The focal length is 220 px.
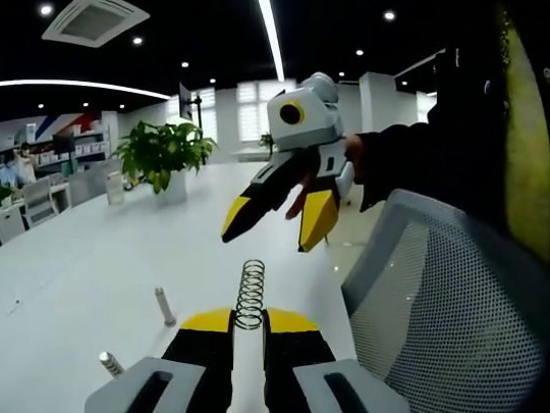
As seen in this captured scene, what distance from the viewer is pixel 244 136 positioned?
5.628 m

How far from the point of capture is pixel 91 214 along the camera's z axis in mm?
666

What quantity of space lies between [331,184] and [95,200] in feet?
4.200

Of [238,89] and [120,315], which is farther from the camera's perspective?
[238,89]

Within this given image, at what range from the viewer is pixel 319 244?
44.0 centimetres

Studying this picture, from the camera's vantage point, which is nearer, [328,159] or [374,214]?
[328,159]

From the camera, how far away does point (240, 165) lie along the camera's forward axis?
177.0 centimetres

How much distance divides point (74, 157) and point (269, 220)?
14.606 ft

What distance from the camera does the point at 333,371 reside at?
0.167 ft

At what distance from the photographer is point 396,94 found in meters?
3.877

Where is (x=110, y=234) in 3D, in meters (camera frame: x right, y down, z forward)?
(-0.473, 0.079, 0.488)

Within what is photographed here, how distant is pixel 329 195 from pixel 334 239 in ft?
7.421

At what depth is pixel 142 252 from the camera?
40.4cm

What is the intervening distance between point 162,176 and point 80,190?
96.72 inches

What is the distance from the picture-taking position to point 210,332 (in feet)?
0.243

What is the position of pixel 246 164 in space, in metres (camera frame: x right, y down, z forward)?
(-0.236, -0.357, 1.805)

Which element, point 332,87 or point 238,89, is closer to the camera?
point 332,87
